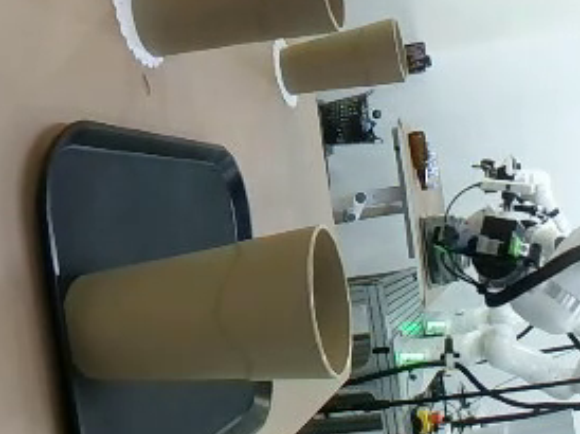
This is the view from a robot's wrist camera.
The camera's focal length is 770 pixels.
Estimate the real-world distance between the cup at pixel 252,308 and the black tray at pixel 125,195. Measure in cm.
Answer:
The cup at pixel 252,308 and the black tray at pixel 125,195 are 19.2 cm apart.
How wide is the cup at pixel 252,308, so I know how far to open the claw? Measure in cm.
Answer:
The true width of the cup at pixel 252,308 is 7.2 cm.
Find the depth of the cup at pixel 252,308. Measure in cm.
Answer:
From the look of it, the cup at pixel 252,308 is 38.5 cm from the camera.
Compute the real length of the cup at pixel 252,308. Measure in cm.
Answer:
Along its longest axis, the cup at pixel 252,308 measures 16.8 cm.
